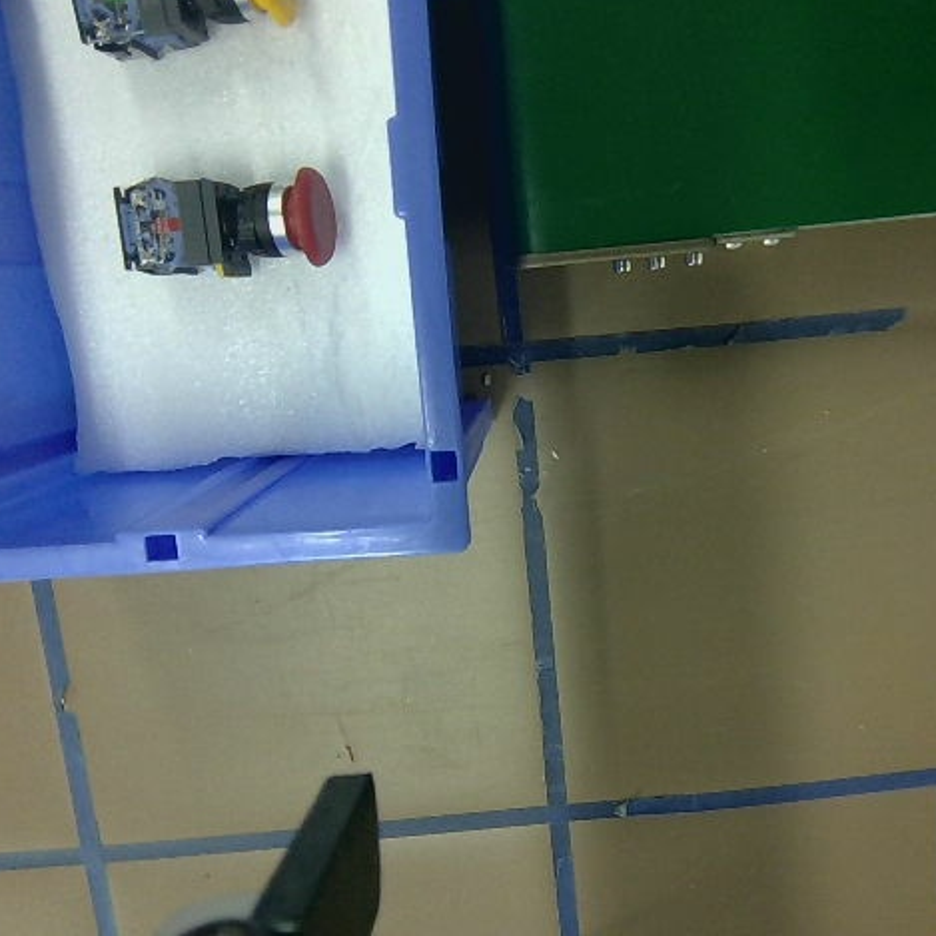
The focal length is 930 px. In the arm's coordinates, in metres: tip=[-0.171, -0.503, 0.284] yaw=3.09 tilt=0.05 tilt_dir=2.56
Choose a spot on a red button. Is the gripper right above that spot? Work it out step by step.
Red button: pixel (306, 214)
Spot straight below the gripper: (584, 497)
Gap right in the picture ≈ -0.109 m
Gap up in the picture ≈ 0.128 m
Picture right, in the arm's axes = (cos(yaw), sin(yaw)) = (cos(3.09), sin(3.09)) = (-0.999, 0.052)
Picture up, in the arm's axes = (-sin(yaw), cos(yaw)) = (-0.052, -0.999)
Move = gap right * picture right + gap up * picture up = -0.109 * (-0.999, 0.052) + 0.128 * (-0.052, -0.999) = (0.102, -0.134) m
New position = tip + move = (-0.171, -0.503) + (0.102, -0.134) = (-0.069, -0.637) m
Length of the move = sqrt(0.102^2 + (-0.134)^2) = 0.168 m
Lined up (within 0.02 m)? 0.168 >= 0.02, so no
